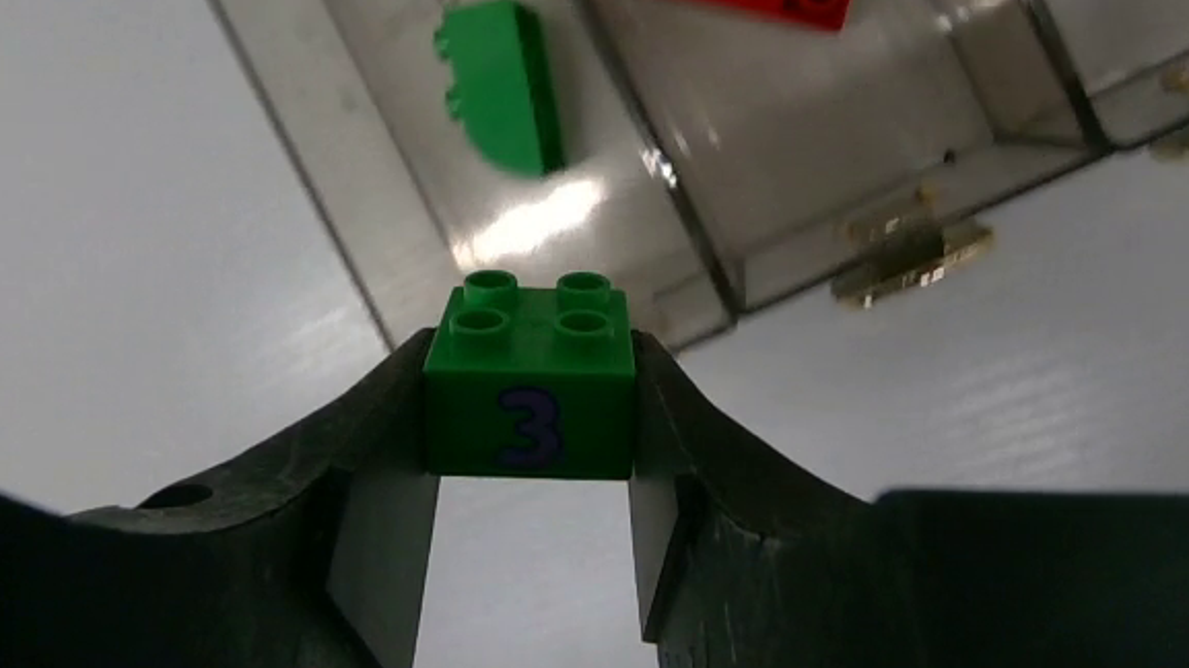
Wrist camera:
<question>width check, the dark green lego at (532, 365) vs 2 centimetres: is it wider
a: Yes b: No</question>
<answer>a</answer>
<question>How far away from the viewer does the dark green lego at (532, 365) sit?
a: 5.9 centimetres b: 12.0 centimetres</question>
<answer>b</answer>
